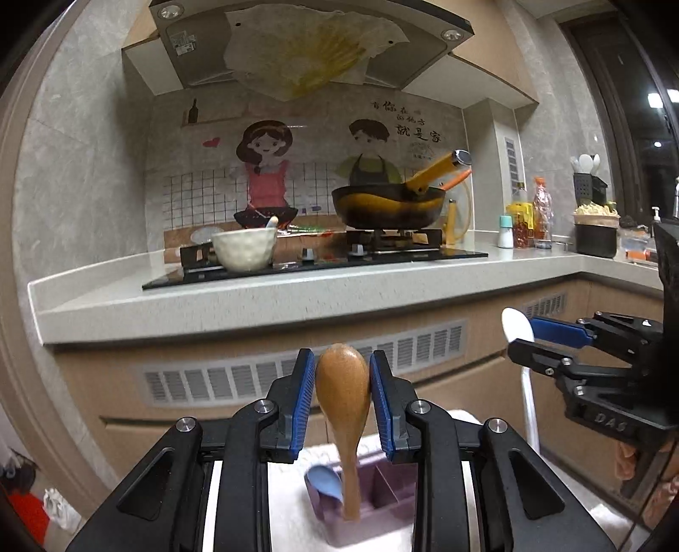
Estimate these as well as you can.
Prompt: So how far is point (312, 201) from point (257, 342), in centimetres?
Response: around 65.7 cm

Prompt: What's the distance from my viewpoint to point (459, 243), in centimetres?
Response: around 94.4 cm

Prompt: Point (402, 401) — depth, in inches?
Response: around 3.3 in

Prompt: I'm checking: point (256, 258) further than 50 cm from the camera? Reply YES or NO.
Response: NO

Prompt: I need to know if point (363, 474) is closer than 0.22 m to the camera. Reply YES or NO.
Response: NO

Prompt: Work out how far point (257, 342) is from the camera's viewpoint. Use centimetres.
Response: around 34.7 cm

